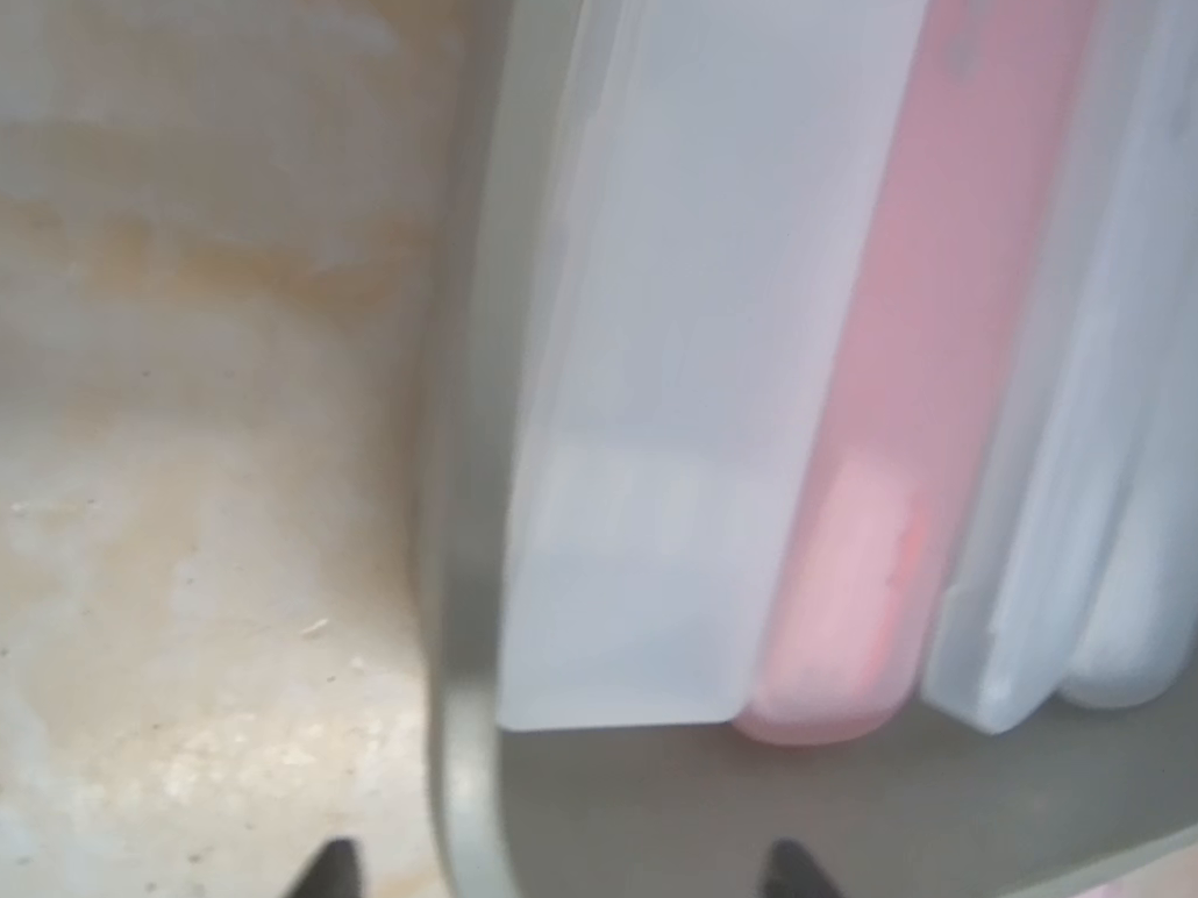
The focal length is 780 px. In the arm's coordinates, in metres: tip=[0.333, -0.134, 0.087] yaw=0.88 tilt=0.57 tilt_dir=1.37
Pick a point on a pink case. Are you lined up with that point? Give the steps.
Pink case: pixel (935, 312)
Where the gripper would land: (478, 772)
Error right in the picture ≈ 0.136 m
Error up in the picture ≈ 0.051 m
Picture right, in the arm's axes = (cos(yaw), sin(yaw)) = (cos(0.88), sin(0.88)) = (0.637, 0.771)
Picture up, in the arm's axes = (-sin(yaw), cos(yaw)) = (-0.771, 0.637)
Move = error right × picture right + error up × picture up = 0.136 × (0.637, 0.771) + 0.051 × (-0.771, 0.637) = (0.047, 0.137) m
Target = tip + move = (0.333, -0.134) + (0.047, 0.137) = (0.380, 0.003) m
Distance to move = √(0.047² + 0.137²) = 0.145 m
Lined up (within 0.02 m)? 0.145 ≥ 0.02, so no
